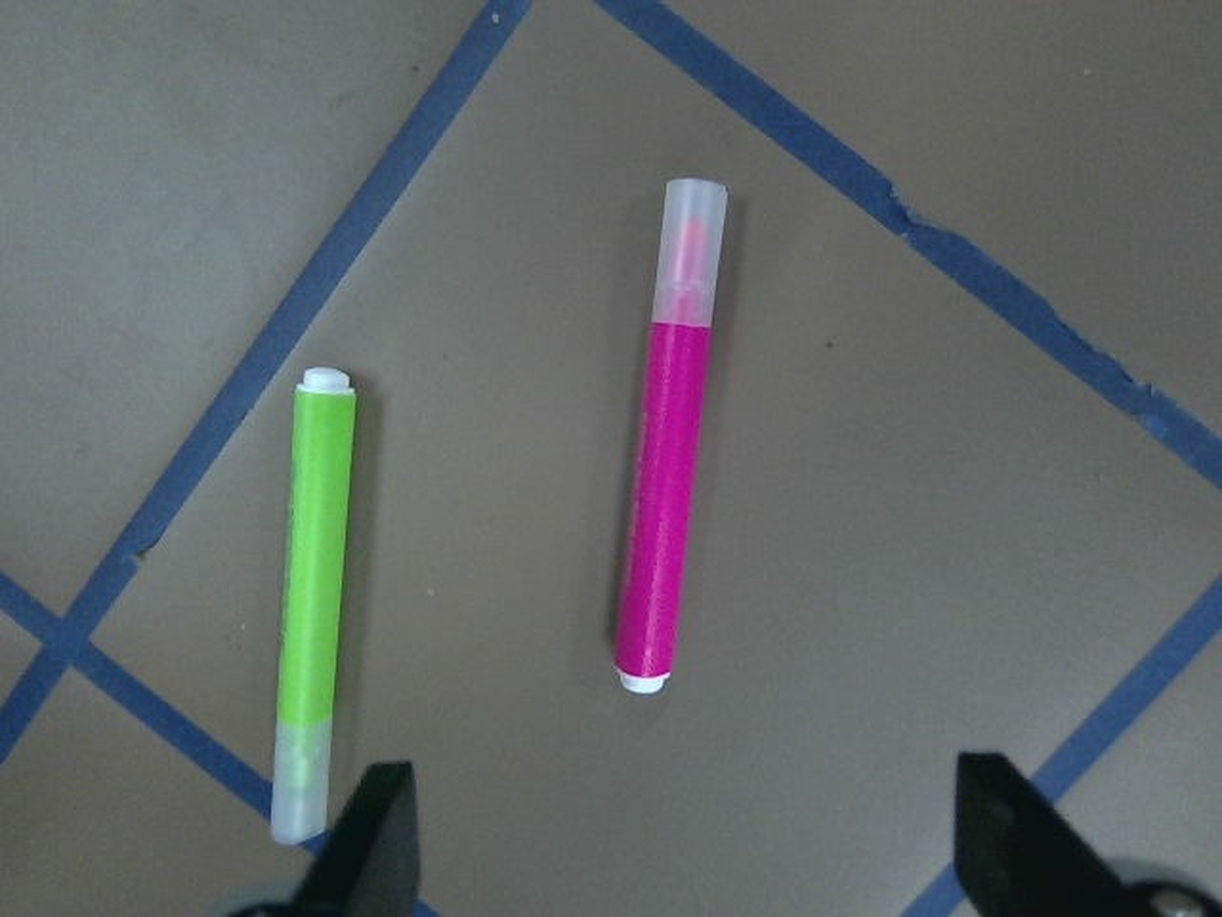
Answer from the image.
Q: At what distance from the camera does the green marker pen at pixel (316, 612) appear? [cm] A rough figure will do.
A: 24
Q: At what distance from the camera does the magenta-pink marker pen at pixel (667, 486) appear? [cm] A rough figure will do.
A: 22
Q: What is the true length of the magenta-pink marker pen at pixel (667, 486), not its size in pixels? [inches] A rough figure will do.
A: 5
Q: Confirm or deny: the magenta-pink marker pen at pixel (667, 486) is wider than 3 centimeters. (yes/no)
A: No
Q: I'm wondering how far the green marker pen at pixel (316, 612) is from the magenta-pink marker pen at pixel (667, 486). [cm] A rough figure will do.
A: 10
